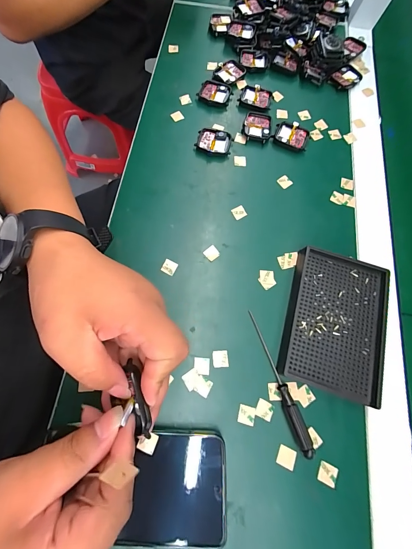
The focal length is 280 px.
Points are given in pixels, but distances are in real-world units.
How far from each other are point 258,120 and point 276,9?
8.46 inches

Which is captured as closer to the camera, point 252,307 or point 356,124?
point 252,307

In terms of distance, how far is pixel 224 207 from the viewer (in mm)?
346

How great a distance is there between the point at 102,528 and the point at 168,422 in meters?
0.134

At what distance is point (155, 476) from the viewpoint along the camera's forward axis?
0.276m

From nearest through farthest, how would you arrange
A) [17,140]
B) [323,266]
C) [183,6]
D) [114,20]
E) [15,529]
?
1. [15,529]
2. [17,140]
3. [323,266]
4. [183,6]
5. [114,20]

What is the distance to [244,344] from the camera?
31.8 cm

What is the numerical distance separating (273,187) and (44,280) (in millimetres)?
289

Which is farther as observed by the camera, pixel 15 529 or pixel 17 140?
pixel 17 140

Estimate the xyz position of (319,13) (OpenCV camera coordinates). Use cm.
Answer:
(19.4, -44.8, 42.4)

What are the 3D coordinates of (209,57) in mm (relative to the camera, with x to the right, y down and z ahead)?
(5, -352, 397)

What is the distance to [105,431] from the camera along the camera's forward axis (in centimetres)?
19.4

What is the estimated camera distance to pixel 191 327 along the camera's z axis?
1.036ft

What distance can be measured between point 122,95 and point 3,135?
0.485 m

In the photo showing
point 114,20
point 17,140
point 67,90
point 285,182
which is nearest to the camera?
point 17,140

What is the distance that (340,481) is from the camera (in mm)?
304

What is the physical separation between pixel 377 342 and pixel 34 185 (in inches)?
14.43

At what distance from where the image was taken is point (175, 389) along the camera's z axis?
0.995ft

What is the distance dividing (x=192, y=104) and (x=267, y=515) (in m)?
0.470

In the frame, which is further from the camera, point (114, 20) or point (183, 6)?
point (114, 20)

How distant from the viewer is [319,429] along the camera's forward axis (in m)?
0.311

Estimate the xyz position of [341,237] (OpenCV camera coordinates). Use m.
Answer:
(0.164, -0.051, 0.357)

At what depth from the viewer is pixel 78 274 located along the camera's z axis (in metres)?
0.186
